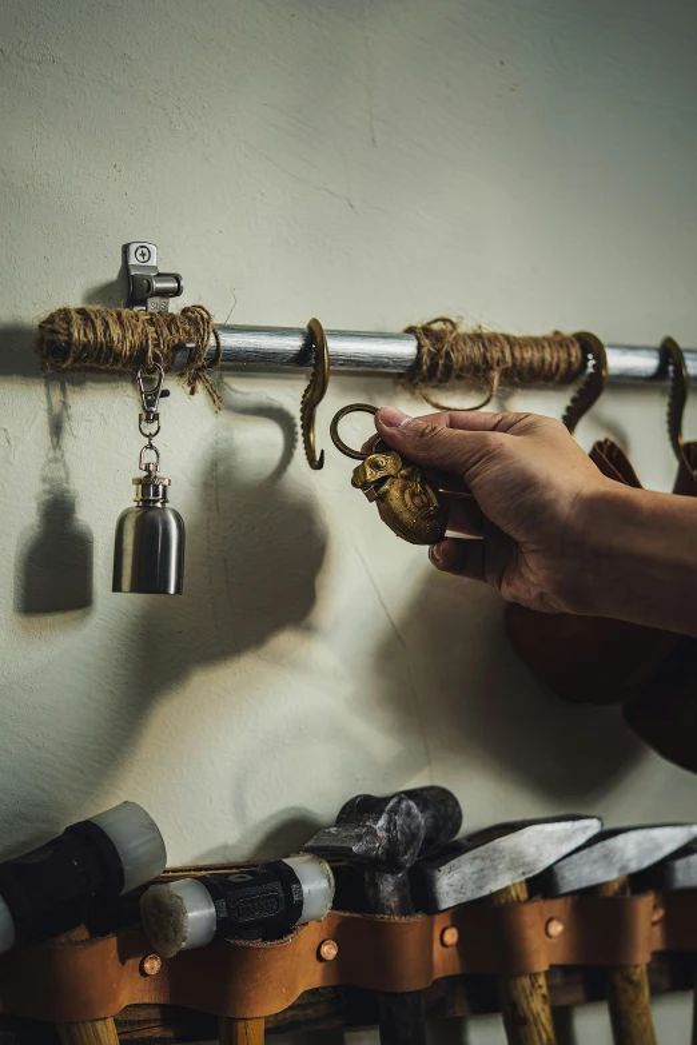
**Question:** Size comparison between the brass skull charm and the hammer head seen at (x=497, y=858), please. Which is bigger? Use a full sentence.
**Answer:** Size-wise, of the brass skull charm and the hammer head seen at (x=497, y=858), the bigger one is the hammer head.

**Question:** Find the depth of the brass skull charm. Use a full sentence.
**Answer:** The depth of the brass skull charm is 0.748 m.

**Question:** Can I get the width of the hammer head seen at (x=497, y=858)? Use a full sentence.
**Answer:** The width of the hammer head seen at (x=497, y=858) is 0.029 m.

